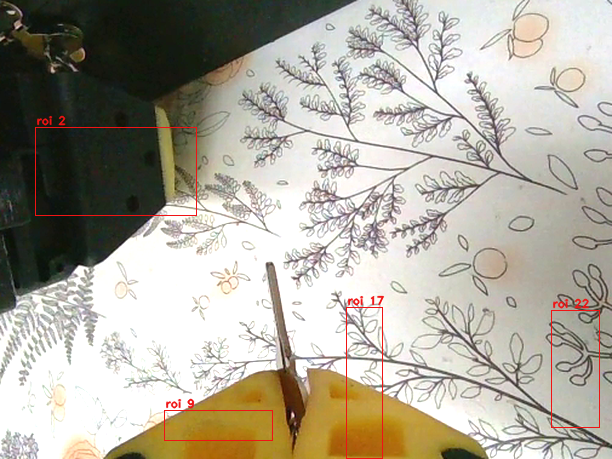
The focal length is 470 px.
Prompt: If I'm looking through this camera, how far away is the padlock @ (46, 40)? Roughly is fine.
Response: 147 mm.

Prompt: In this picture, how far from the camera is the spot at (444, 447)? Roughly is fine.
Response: 65 mm.

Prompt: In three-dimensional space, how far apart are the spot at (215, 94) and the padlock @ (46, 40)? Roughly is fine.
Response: 70 mm.

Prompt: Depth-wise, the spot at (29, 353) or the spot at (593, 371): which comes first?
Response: The spot at (593, 371).

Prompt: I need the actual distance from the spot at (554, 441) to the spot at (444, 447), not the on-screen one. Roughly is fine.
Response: 77 mm.

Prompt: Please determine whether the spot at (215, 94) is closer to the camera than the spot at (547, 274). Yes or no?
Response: No.

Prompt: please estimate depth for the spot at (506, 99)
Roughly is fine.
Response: 139 mm.

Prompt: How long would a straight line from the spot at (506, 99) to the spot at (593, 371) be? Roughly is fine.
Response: 77 mm.

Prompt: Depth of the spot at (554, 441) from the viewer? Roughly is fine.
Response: 123 mm.

